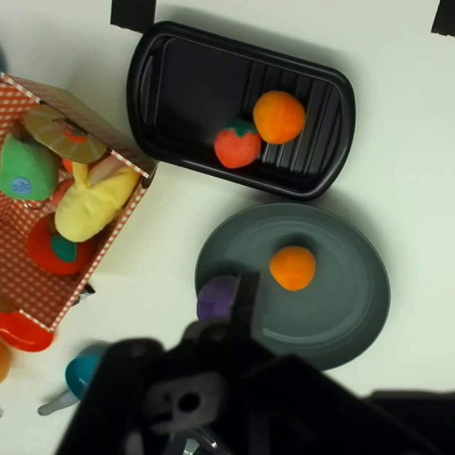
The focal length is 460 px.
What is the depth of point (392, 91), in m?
0.506
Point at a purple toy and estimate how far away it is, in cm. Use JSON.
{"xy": [216, 294], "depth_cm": 57.7}
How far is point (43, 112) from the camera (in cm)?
45.7
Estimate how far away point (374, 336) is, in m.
0.598
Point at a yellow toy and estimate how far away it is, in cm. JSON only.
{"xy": [93, 201], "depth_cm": 51.5}
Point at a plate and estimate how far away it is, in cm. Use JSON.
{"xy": [323, 320], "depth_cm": 63.4}
